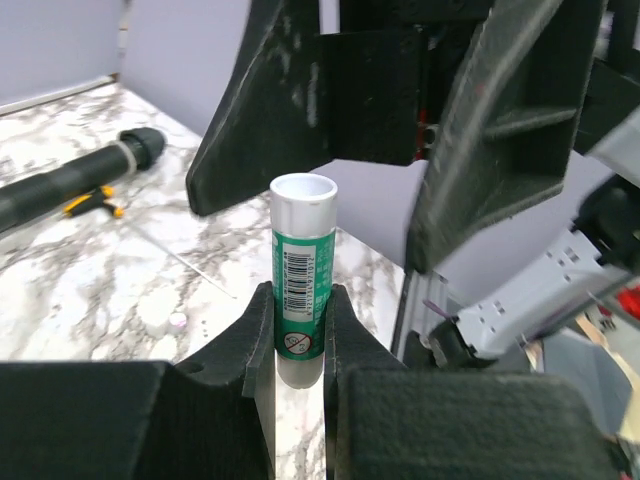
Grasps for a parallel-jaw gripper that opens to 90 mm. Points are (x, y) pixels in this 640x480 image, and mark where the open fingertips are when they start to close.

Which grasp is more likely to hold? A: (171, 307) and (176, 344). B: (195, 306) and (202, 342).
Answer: A

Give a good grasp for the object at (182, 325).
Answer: [[170, 311], [182, 340]]

